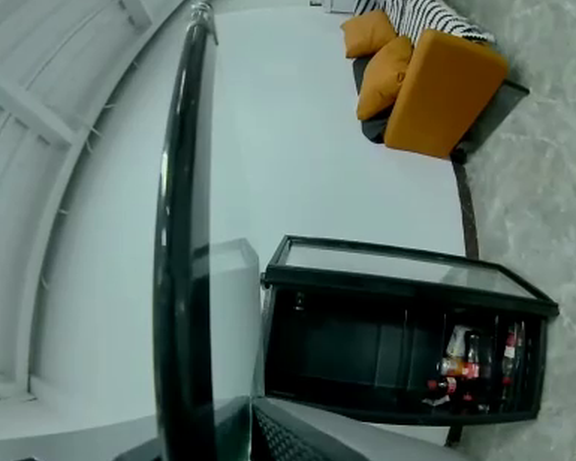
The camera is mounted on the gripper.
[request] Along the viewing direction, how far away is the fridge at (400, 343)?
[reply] About 80.3 cm
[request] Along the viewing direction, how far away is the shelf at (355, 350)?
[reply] About 80.2 cm
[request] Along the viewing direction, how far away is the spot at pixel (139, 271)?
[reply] About 104.0 cm
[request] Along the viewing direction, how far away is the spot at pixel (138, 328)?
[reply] About 91.9 cm
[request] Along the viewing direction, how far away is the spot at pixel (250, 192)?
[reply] About 117.5 cm
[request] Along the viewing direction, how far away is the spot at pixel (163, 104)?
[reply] About 154.1 cm
